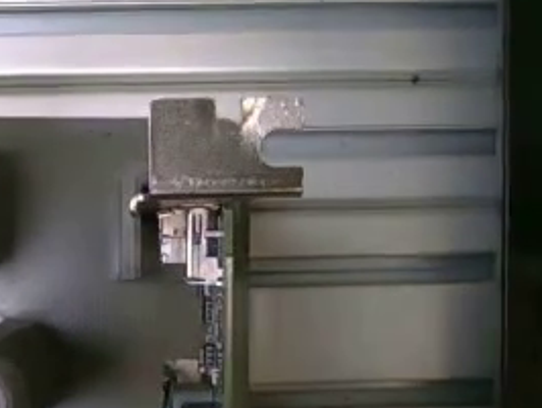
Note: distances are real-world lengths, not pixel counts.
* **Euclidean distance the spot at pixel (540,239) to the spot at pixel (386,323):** 5 cm.
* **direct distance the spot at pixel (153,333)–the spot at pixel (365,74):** 10 cm.
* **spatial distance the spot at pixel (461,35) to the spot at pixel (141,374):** 15 cm.
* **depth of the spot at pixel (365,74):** 27 cm.
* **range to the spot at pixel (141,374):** 24 cm.
